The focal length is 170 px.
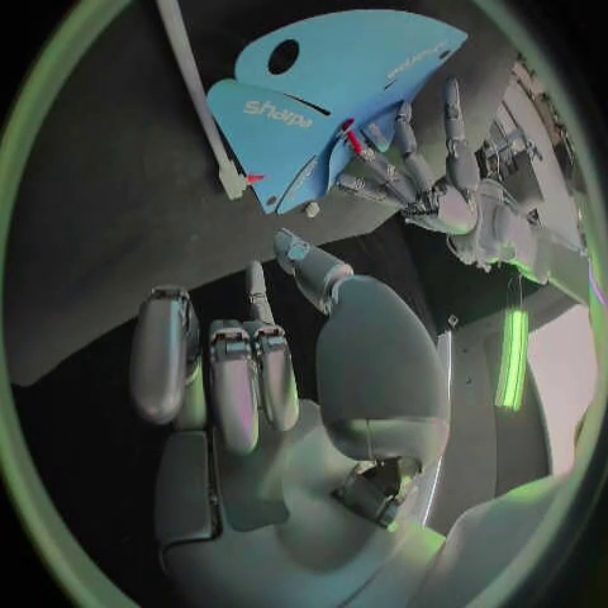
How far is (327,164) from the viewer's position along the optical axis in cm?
18.0

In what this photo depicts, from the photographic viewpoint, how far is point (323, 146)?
0.493 ft

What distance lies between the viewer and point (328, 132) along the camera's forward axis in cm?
13.5

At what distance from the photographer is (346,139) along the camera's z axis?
0.153m

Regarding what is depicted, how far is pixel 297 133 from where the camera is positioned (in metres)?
0.121

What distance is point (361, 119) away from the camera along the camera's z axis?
0.134 metres

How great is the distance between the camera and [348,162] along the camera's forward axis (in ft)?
0.669

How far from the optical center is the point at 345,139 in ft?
0.504
